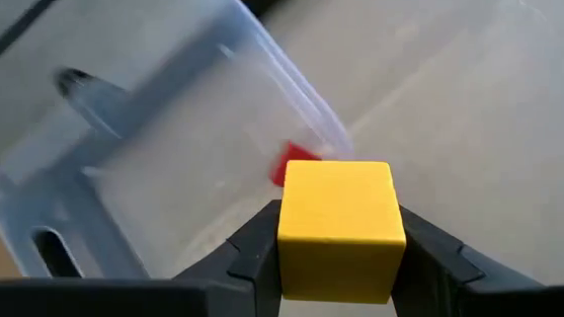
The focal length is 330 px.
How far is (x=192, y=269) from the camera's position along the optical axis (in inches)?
2.53

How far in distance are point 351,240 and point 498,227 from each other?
0.188 meters

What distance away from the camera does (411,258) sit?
0.250 feet

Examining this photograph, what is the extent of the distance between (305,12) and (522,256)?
9.04 inches

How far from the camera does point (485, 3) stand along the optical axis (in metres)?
0.225

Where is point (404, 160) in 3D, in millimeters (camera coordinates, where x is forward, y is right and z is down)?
(228, 86, 1)

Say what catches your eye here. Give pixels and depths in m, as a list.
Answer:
- yellow block (340, 228): 0.077 m

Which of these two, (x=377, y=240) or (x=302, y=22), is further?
(x=302, y=22)

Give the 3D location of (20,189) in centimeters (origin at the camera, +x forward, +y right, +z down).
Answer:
(21.1, -16.5, 2.0)

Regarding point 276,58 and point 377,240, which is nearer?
point 377,240

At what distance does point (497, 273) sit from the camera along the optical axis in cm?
6.0

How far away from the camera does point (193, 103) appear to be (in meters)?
0.266

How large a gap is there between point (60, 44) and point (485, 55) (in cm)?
162.0

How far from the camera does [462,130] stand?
0.724 feet

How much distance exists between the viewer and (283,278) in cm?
8.4

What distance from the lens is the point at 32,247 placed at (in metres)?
0.205

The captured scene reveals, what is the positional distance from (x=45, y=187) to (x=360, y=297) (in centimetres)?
22.9

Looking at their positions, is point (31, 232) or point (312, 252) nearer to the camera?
point (312, 252)
